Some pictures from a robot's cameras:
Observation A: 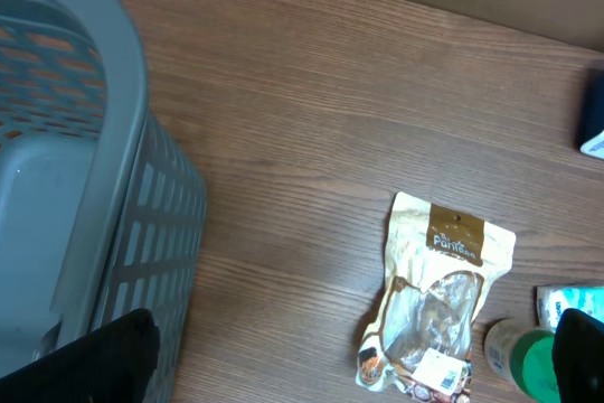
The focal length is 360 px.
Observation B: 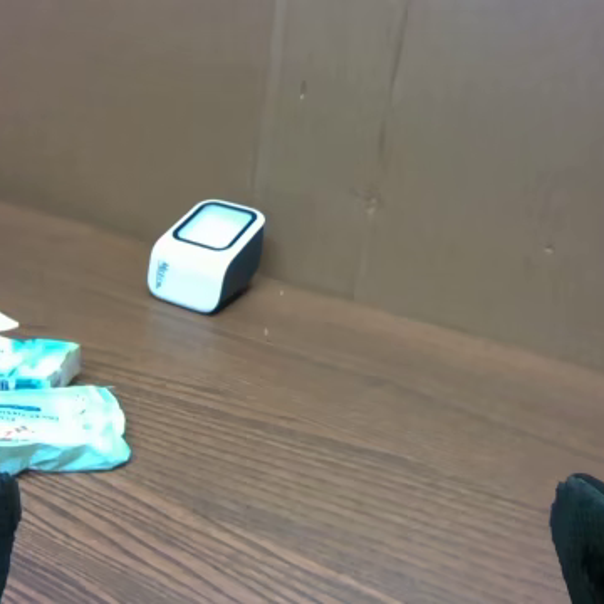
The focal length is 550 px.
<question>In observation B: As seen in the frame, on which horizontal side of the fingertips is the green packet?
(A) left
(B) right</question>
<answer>A</answer>
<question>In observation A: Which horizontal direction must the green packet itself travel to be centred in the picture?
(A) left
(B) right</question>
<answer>A</answer>
